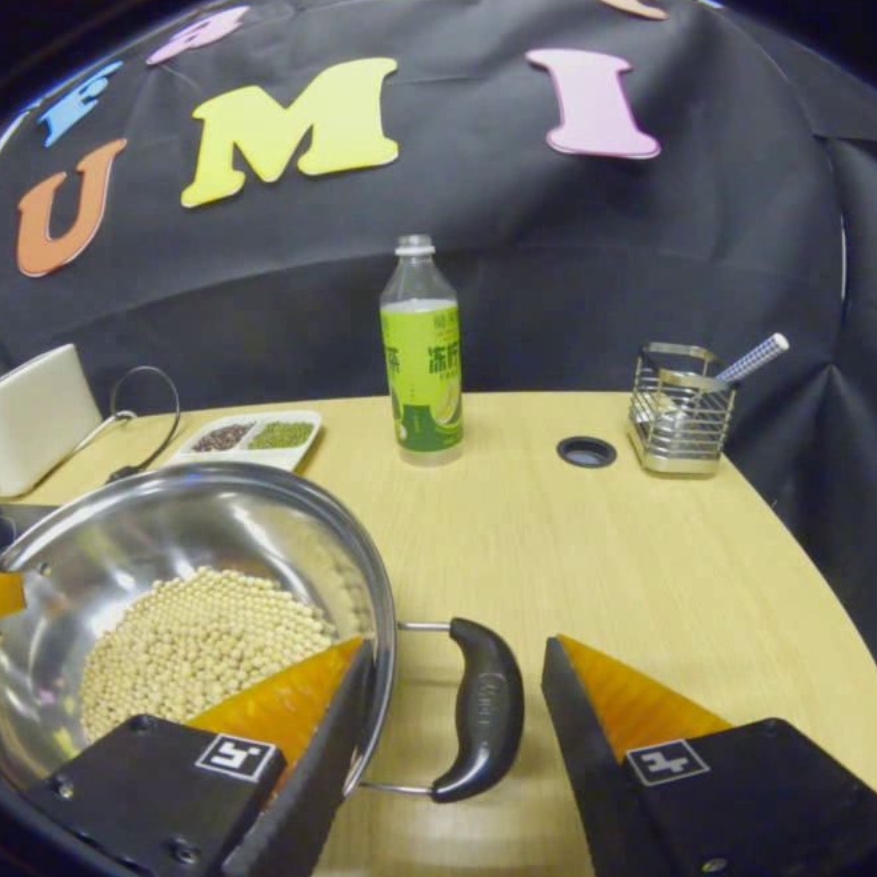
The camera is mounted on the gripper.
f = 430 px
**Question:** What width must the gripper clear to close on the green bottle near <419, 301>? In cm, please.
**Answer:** ~5.7 centimeters.

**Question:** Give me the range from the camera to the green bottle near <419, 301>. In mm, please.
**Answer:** ~293 millimeters.

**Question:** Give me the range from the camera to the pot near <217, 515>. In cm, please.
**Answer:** ~23.4 centimeters.

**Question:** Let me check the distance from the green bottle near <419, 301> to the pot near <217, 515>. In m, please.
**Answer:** ~0.221 meters.

